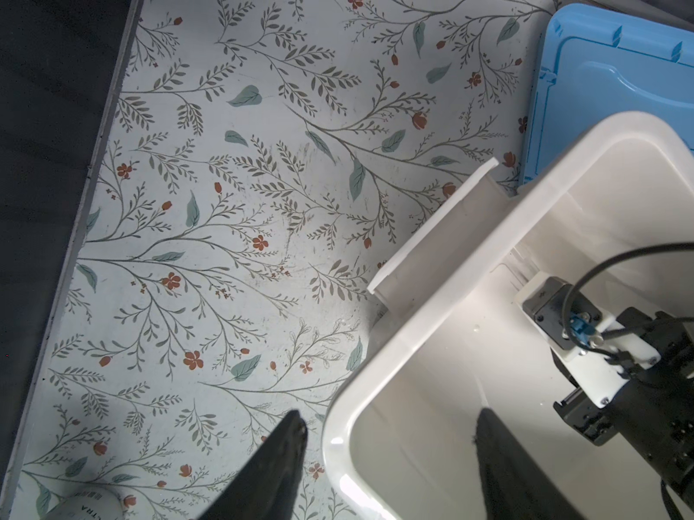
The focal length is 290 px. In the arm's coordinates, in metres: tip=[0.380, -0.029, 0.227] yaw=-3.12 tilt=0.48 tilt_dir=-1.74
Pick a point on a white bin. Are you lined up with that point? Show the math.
White bin: at (459, 352)
Where the gripper would land: (376, 376)
Error right in the picture ≈ 0.102 m
Error up in the picture ≈ -0.042 m, ignoring height (the point only appears above the landing spot because of the viewpoint)
Picture right, in the arm's axes = (cos(yaw), sin(yaw)) = (cos(-3.12), sin(-3.12)) = (-1.000, -0.022)
Picture up, in the arm's axes = (-sin(yaw), cos(yaw)) = (0.022, -1.000)
Move = error right × picture right + error up × picture up = 0.102 × (-1.000, -0.022) + (-0.042) × (0.022, -1.000) = (-0.103, 0.040) m
Target = tip + move = (0.380, -0.029) + (-0.103, 0.040) = (0.277, 0.011) m
Length of the move = √((-0.103)² + 0.040²) = 0.110 m
Lined up (within 0.02 m)? 0.110 ≥ 0.02, so no
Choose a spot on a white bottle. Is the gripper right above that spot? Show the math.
White bottle: at (91, 504)
Where the gripper would land: (376, 376)
Error right in the picture ≈ -0.247 m
Error up in the picture ≈ -0.154 m
Picture right, in the arm's axes = (cos(yaw), sin(yaw)) = (cos(-3.12), sin(-3.12)) = (-1.000, -0.022)
Picture up, in the arm's axes = (-sin(yaw), cos(yaw)) = (0.022, -1.000)
Move = error right × picture right + error up × picture up = -0.247 × (-1.000, -0.022) + (-0.154) × (0.022, -1.000) = (0.244, 0.159) m
Target = tip + move = (0.380, -0.029) + (0.244, 0.159) = (0.624, 0.130) m
Length of the move = √(0.244² + 0.159²) = 0.291 m
Lined up (within 0.02 m)? 0.291 ≥ 0.02, so no
